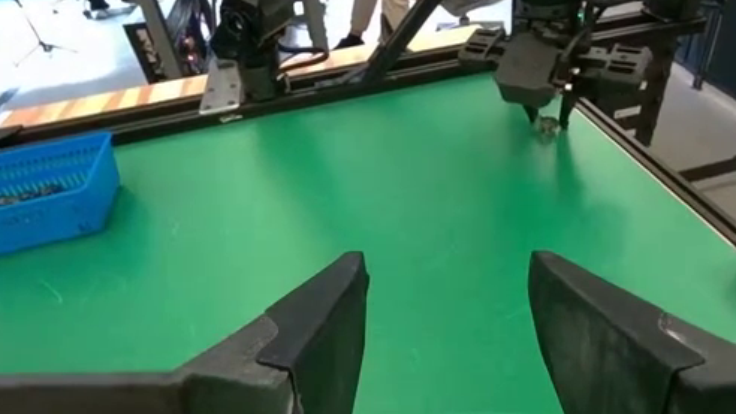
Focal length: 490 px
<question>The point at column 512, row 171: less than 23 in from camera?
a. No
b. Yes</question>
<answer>b. Yes</answer>
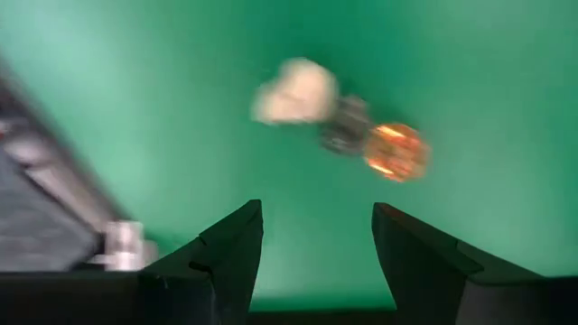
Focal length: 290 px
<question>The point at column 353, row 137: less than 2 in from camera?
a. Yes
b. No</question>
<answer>b. No</answer>
